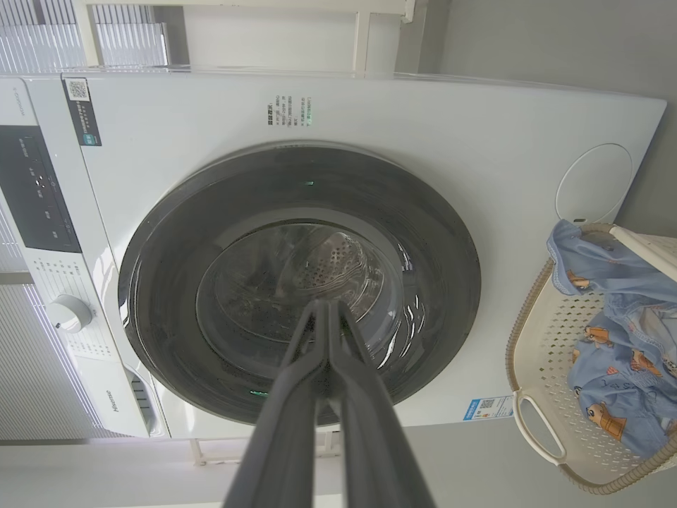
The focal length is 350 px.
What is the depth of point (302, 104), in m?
0.356
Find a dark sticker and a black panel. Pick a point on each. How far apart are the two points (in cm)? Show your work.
Dark sticker: at (83, 109), depth ~ 33.9 cm
Black panel: at (29, 186), depth ~ 37.8 cm
Difference in the image plane ~ 11.2 cm
Depth difference = 37.8 - 33.9 = 3.9 cm
Total distance = sqrt(difference in the image plane**2 + depth difference**2) = sqrt(11.2**2 + 3.9**2) = 11.9 cm
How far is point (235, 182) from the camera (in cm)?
34.0
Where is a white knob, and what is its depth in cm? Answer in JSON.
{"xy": [68, 312], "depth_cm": 45.6}
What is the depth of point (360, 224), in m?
0.405
